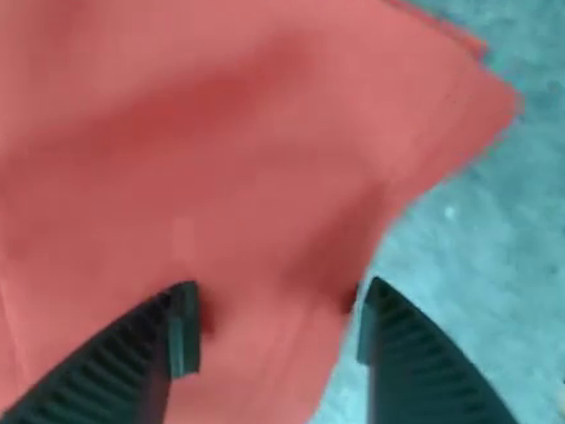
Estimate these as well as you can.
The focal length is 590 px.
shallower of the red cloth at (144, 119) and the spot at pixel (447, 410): spot at pixel (447, 410)
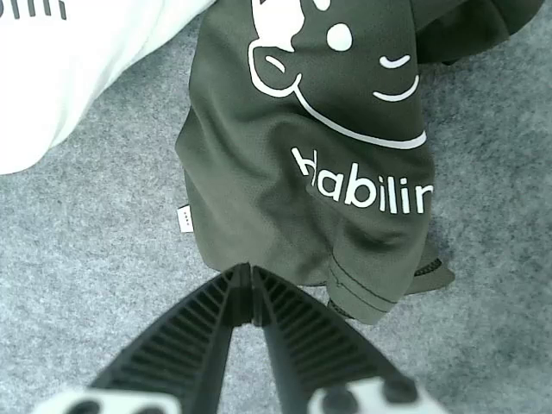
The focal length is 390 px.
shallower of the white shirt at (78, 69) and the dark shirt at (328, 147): white shirt
